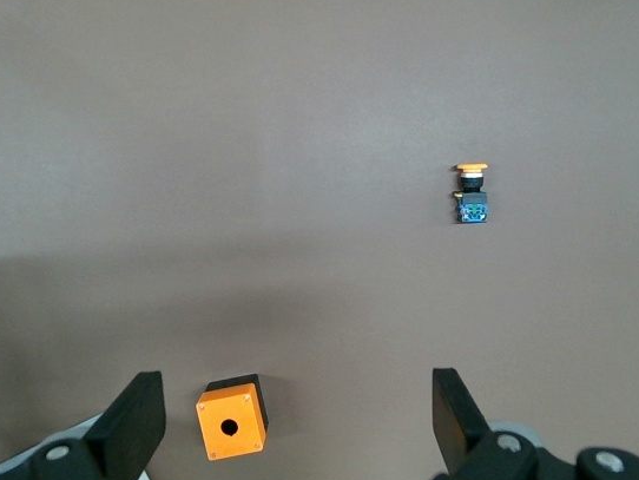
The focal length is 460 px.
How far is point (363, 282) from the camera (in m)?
0.626
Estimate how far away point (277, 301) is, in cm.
62.8
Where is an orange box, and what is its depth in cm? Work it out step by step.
Pixel: (232, 415)
Edge pixels: (224, 380), (240, 455)
Apparent span = sqrt((240 - 224)**2 + (455 - 380)**2) = 77 px
Real span ~ 9.8 cm
Distance from the camera = focal length * real span / apparent span = 460 * 9.8 / 77 = 58.5 cm
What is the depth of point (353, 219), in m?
0.621
